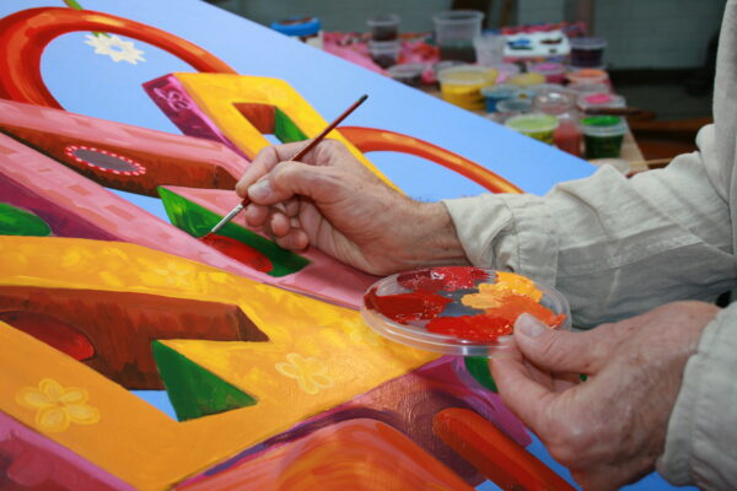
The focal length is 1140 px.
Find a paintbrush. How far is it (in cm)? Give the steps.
Pixel: (292, 158)
Edge pixels: (203, 238), (366, 95)
Apparent span = sqrt((366 - 203)^2 + (238 - 95)^2) = 217 px
Physical span ≈ 14.5 cm
Distance = focal length * physical span / apparent span = 1140 * 14.5 / 217 = 76.2 cm
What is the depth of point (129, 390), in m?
0.574
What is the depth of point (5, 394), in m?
0.550
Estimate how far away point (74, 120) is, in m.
0.729
